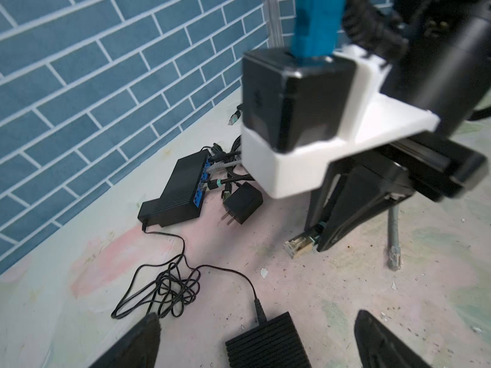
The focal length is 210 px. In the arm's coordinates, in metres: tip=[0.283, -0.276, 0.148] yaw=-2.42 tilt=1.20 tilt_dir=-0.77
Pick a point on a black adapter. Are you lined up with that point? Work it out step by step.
Black adapter: at (245, 200)
Spot straight below the gripper: (282, 356)
Offset right in the picture ~ -0.035 m
Offset up in the picture ~ 0.176 m
Picture right, in the arm's axes = (cos(yaw), sin(yaw)) = (cos(-2.42), sin(-2.42)) = (-0.751, -0.661)
Picture up, in the arm's axes = (-sin(yaw), cos(yaw)) = (0.661, -0.751)
Move = offset right * picture right + offset up * picture up = -0.035 * (-0.751, -0.661) + 0.176 * (0.661, -0.751) = (0.143, -0.109) m
Target = tip + move = (0.283, -0.276) + (0.143, -0.109) = (0.426, -0.385) m
Distance to move = sqrt(0.143**2 + (-0.109)**2) = 0.180 m
Lined up (within 0.02 m)? 0.180 >= 0.02, so no
